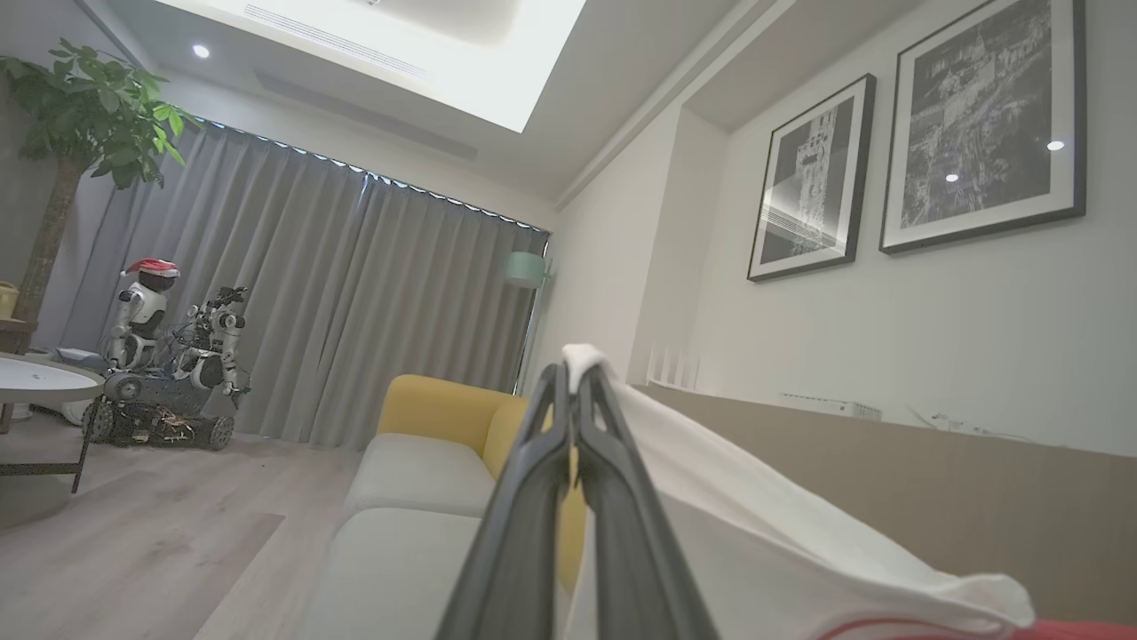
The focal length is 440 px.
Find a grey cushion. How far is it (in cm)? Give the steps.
Position in the image: (420, 472)
Edges: (356, 478), (489, 473)
Span in the image = √((489 - 356)² + (478 - 473)²) = 133 px
Physical span ≈ 54.1 cm
Depth = focal length × physical span / span in the image = 440 × 54.1 / 133 = 179.0 cm
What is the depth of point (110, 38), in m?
2.431
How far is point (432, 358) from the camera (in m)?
3.418
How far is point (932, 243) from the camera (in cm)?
103.6
